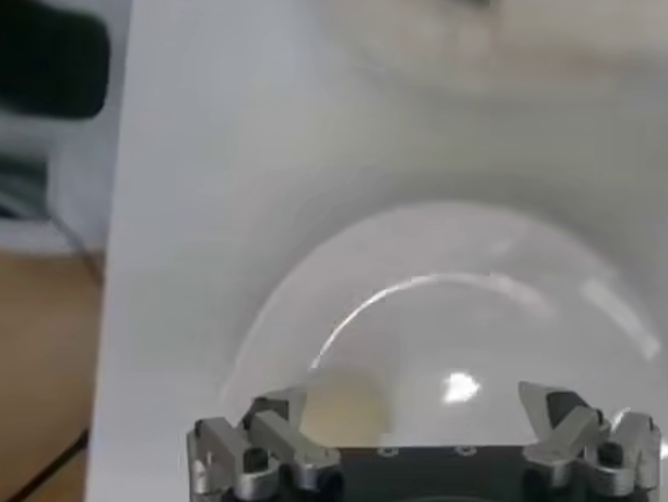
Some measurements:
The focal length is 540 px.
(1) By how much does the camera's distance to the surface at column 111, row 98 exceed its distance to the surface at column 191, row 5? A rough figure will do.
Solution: 20 inches.
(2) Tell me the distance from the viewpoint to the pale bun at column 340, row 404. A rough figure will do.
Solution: 15 inches or so.
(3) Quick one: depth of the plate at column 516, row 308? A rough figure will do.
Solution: Around 15 inches.
